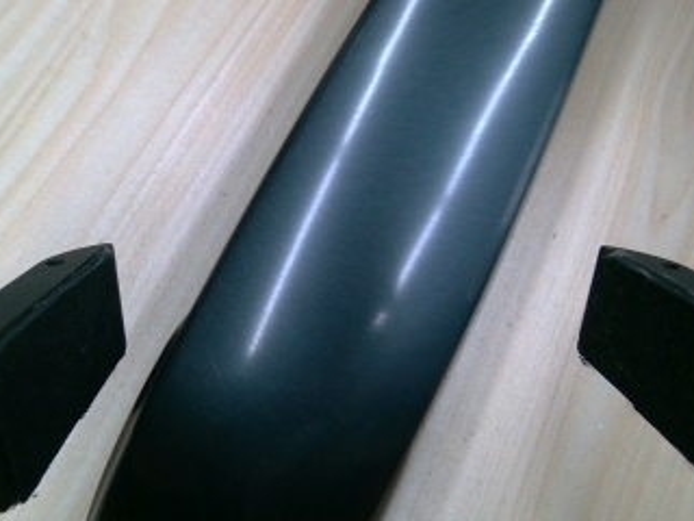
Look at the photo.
The depth of the spot at <272, 79> is 163 millimeters.
The z-distance from the camera to the spot at <103, 281> is 83 millimeters.
In camera coordinates, the spot at <37, 437> has a depth of 66 millimeters.
The spot at <263, 174> sits 153 millimeters from the camera.
